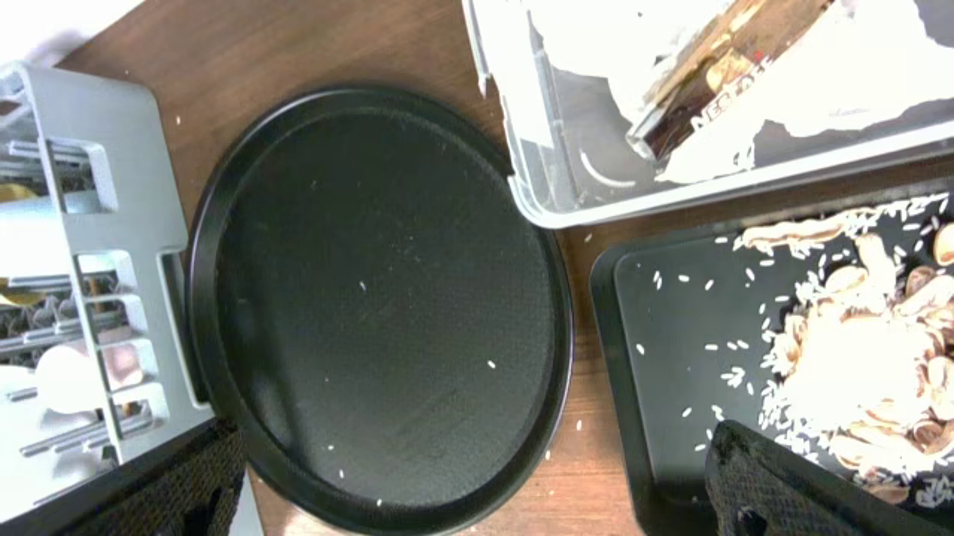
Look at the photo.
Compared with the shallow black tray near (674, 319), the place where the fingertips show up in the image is lower.
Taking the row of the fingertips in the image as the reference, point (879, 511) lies below it.
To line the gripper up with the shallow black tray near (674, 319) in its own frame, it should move 12.4 cm right and 8.3 cm down.
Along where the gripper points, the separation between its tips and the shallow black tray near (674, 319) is 19.0 cm.
